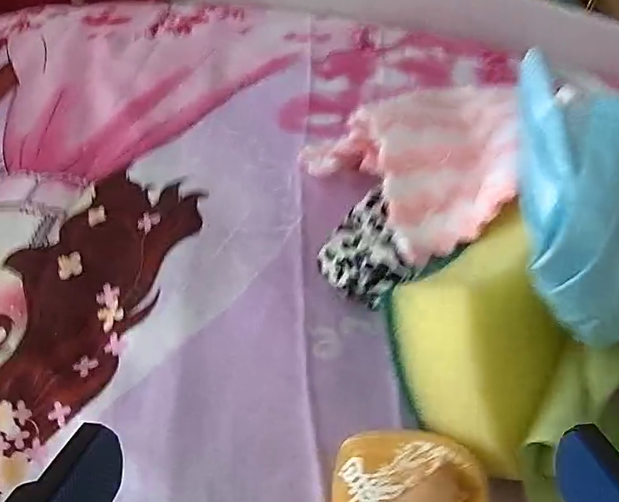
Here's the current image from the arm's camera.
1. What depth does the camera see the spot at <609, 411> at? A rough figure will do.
17 cm.
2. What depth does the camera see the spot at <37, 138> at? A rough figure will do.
27 cm.
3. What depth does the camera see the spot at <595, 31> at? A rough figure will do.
34 cm.
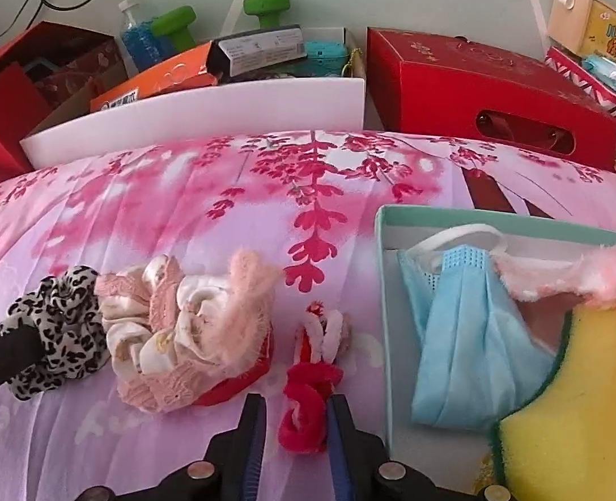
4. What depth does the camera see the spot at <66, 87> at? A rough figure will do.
40 cm.
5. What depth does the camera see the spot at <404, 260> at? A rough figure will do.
17 cm.
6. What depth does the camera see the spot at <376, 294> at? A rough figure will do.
17 cm.
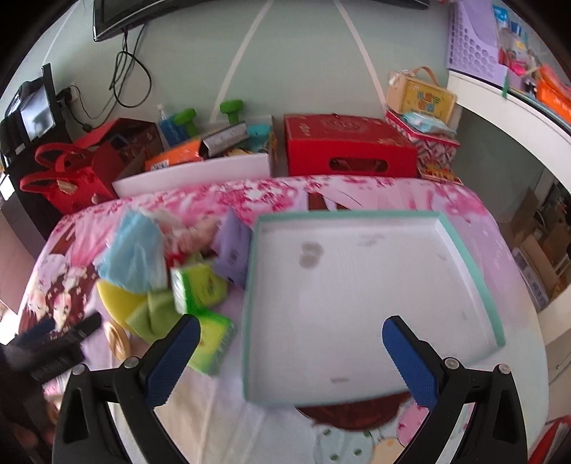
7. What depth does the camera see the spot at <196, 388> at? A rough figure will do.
18 cm.
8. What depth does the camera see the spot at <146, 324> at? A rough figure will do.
19 cm.
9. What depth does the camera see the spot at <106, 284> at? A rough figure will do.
18 cm.
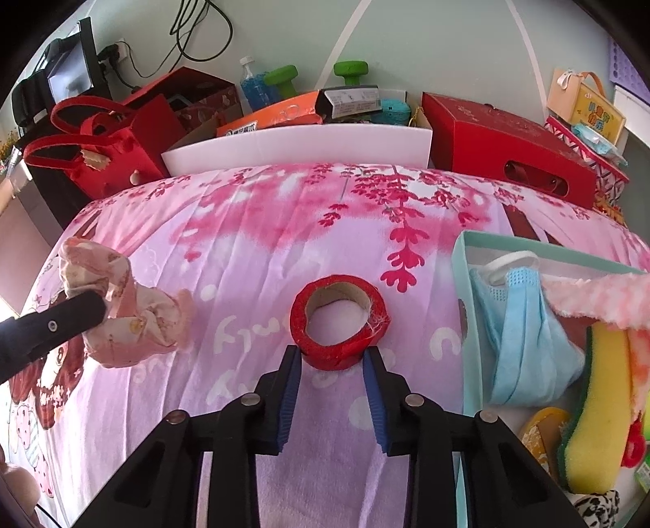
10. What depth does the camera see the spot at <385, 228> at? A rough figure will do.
20 cm.
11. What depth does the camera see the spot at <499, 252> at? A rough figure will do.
15 cm.
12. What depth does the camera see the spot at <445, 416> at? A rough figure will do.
6 cm.
